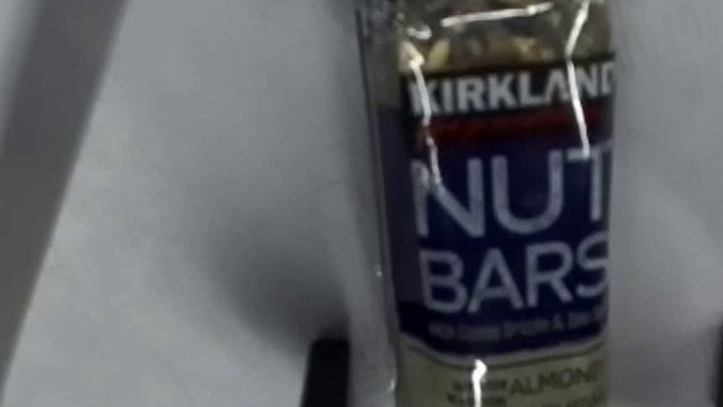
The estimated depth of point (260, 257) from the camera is 0.15 m.
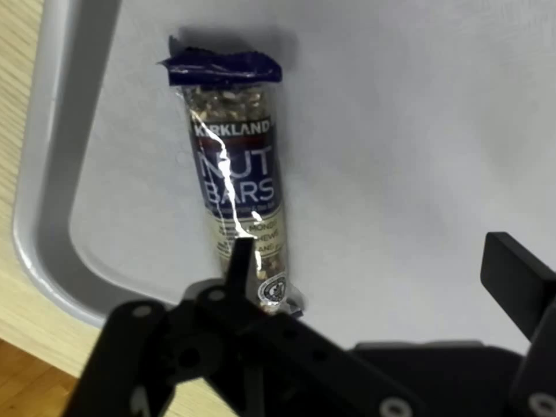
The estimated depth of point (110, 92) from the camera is 0.18 m.
